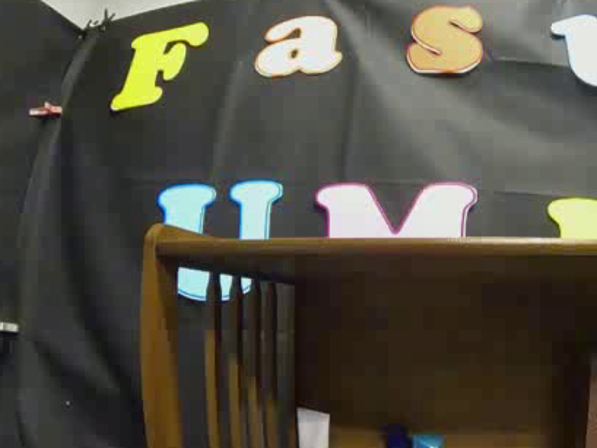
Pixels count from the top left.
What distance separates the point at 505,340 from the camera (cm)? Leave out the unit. 59.6
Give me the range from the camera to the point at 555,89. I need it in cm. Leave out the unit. 109.4
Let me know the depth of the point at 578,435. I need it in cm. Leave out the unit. 43.1
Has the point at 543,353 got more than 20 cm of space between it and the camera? yep
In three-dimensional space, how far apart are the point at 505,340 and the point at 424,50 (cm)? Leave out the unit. 97.5
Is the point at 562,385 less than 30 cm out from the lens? nope
